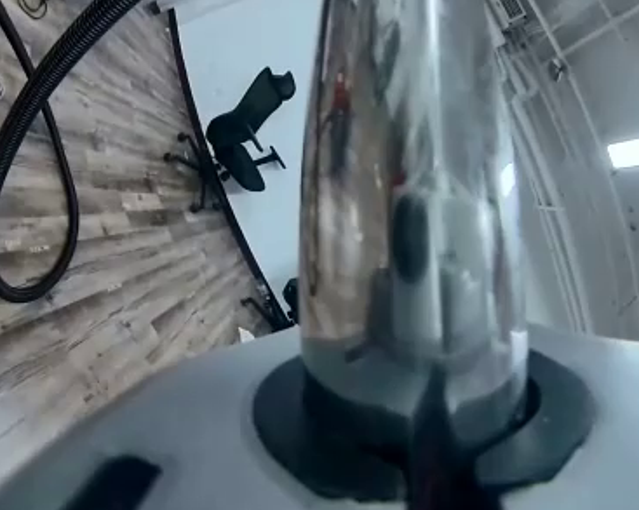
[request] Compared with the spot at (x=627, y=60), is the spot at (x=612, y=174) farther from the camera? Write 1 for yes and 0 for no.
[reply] 1
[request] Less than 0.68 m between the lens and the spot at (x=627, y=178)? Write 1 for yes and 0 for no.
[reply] 0
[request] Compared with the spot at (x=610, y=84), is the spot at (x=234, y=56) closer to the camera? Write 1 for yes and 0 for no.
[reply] 0
